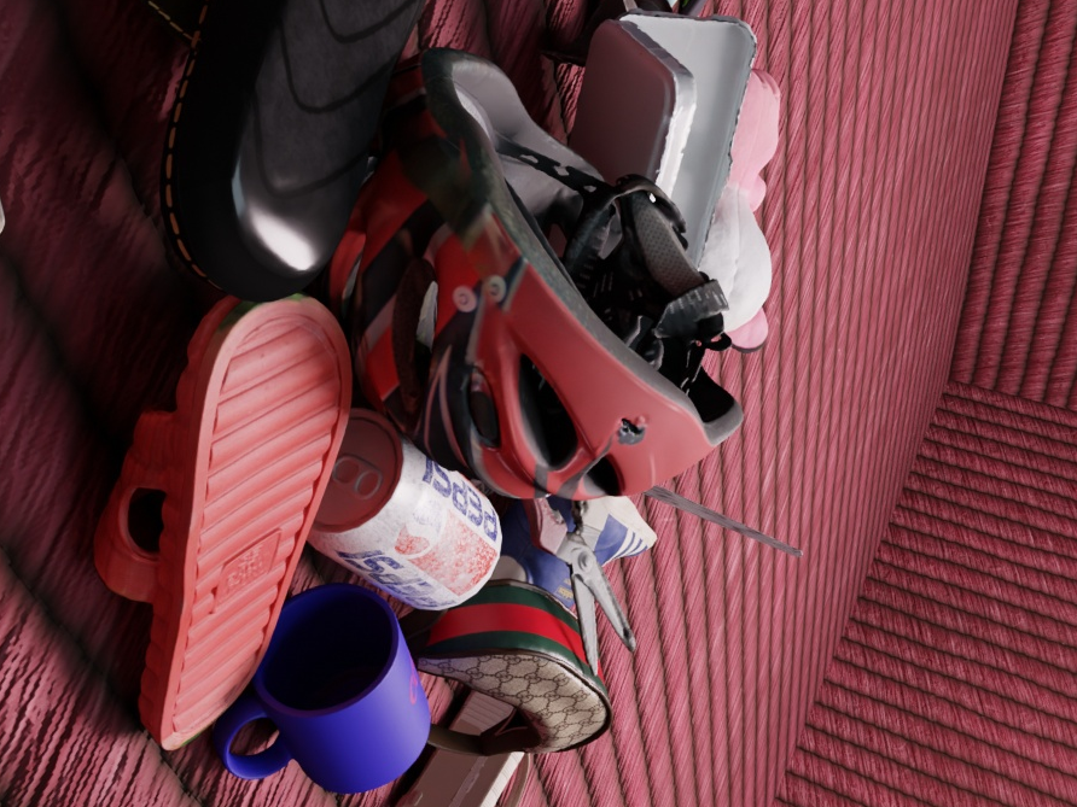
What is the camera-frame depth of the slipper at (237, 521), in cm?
47.9
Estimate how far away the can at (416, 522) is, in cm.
59.8
